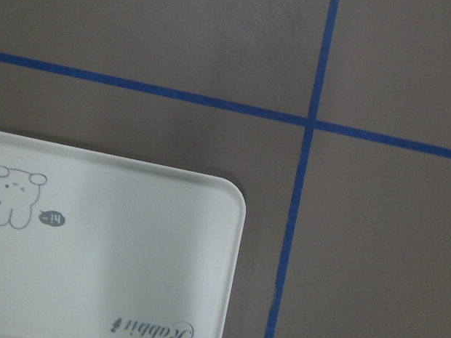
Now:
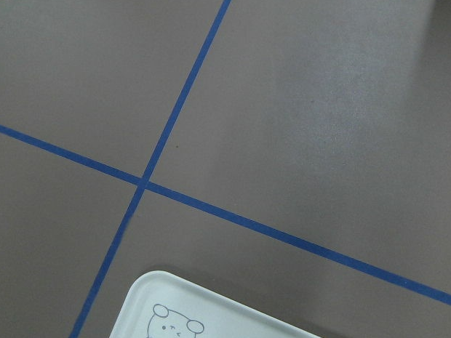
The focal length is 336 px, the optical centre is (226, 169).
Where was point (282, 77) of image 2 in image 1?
out of view
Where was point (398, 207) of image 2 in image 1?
[223, 36]
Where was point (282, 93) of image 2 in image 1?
out of view
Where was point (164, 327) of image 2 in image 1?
[7, 185]
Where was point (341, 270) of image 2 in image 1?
[173, 103]
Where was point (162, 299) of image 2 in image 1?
[0, 159]
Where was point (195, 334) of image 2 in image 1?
[39, 186]
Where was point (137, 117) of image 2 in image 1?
out of view
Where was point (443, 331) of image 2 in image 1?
[266, 142]
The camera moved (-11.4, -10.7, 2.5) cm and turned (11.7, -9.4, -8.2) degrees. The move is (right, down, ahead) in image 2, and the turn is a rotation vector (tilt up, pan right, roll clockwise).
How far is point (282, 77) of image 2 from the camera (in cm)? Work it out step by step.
Match in image 1: out of view, so can't triangulate
Depth ≈ 42.0 cm
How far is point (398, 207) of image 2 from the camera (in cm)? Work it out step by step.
Match in image 1: (223, 36)
Lens distortion: small
With the camera's turn undone = (223, 36) rotated by (-11.7, 9.4, 8.2) degrees = (291, 114)
Shift in x = 291 − 398 = -107 px
Pixels from centre = 291 − 226 = 65 px
Depth = (focal length × move right − pixels from centre × move ahead) ÷ shift = (336 × (-11.4) − 65 × 2.5) ÷ (-107) = (-3830.4 − 162.5) ÷ (-107) = -3992.9 ÷ (-107) = 37.3 cm
